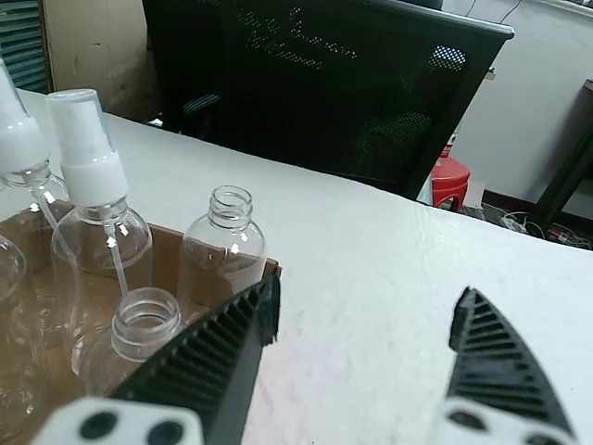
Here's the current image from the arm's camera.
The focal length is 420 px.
Q1. Range to the point at (410, 128), in inches? Answer in JSON.
A1. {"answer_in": 22.4}

Q2. Less than 8 inches from the camera: is that where the point at (561, 382) is? Answer in JSON.
A2. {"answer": false}

Q3. Please estimate how far the point at (577, 156) lies from the point at (578, 232). In inches, please. Answer in JSON.
A3. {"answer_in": 16.9}

